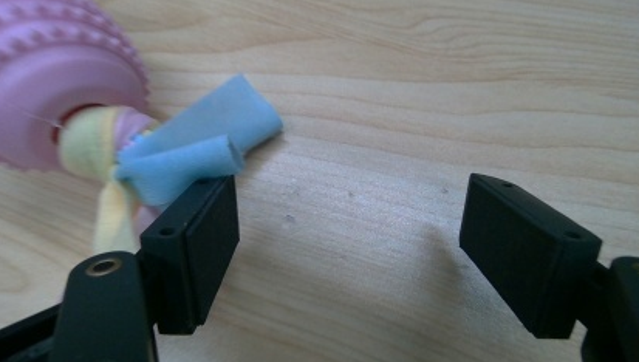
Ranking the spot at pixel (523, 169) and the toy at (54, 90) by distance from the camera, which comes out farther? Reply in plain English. It would be the spot at pixel (523, 169).
